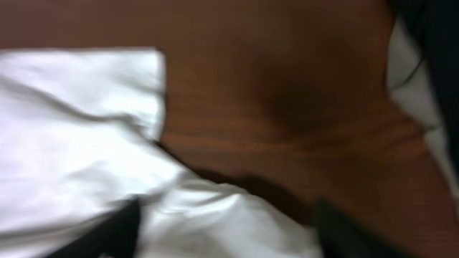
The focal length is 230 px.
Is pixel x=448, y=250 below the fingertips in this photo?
Yes.
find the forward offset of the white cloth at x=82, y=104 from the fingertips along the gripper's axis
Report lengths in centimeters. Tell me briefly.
19.2 centimeters in the pointing direction.
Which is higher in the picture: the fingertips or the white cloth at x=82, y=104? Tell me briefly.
In the picture, the white cloth at x=82, y=104 appears higher than the fingertips.
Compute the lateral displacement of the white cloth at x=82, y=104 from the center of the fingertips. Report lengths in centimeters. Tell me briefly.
My estimate is 17.7 centimeters left.
